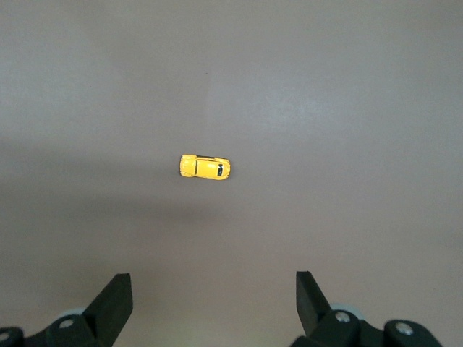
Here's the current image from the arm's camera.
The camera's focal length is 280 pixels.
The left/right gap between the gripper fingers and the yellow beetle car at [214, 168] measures 2.3 centimeters to the left.
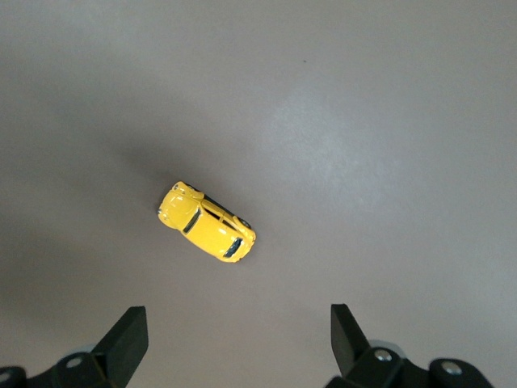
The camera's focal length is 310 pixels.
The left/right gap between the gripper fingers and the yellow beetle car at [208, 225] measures 3.8 centimeters to the left.
